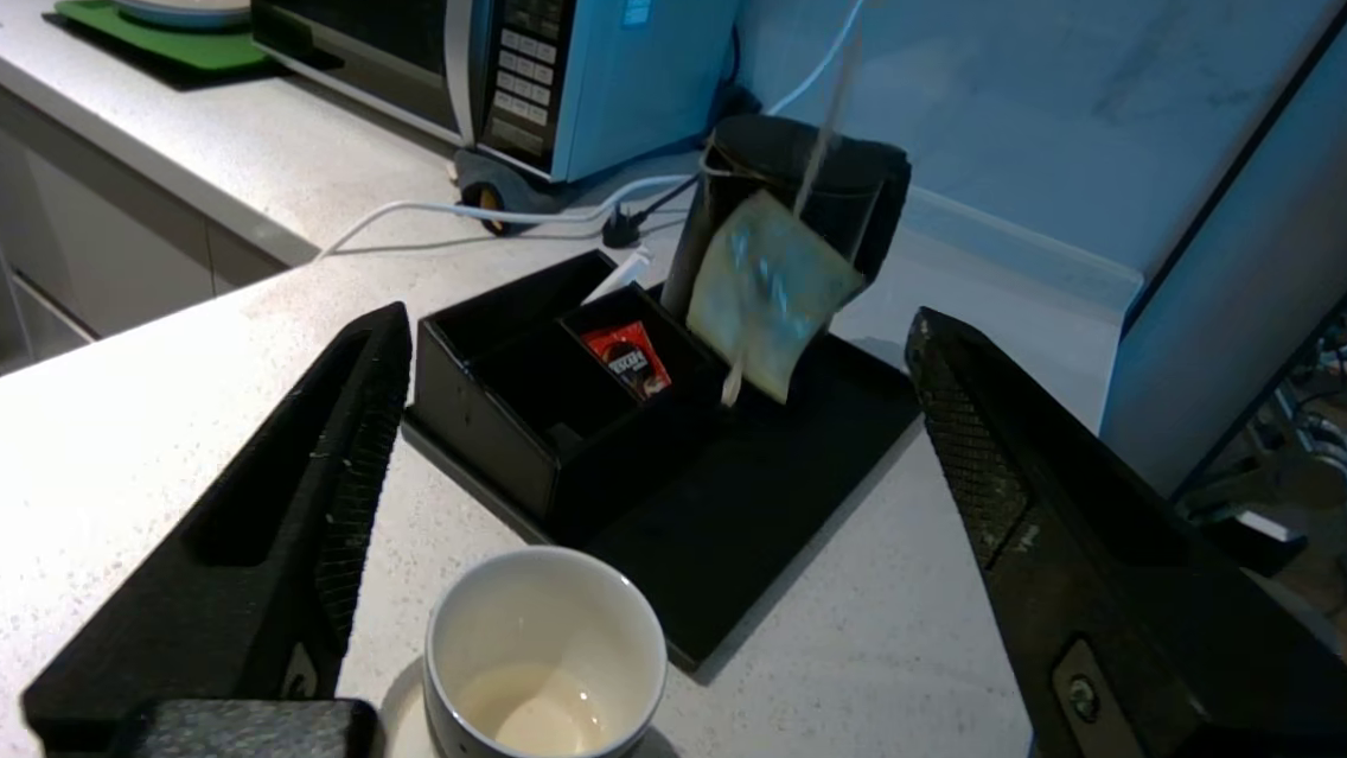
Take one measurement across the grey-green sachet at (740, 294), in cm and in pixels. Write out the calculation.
Physical size ≈ 8.4 cm
Edge pixels: (699, 267), (810, 341)
Size in pixels = sqrt((810 - 699)^2 + (341 - 267)^2) = 133 px
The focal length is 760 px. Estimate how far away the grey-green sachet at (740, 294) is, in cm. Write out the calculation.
Depth = focal length * physical size / size in pixels = 760 * 8.4 / 133 = 48.0 cm
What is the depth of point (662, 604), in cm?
40.6
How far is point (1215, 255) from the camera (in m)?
0.769
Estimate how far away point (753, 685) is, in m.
0.391
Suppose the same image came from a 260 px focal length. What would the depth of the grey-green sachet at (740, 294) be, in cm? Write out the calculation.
Depth = focal length * physical size / size in pixels = 260 * 8.4 / 133 = 16.4 cm
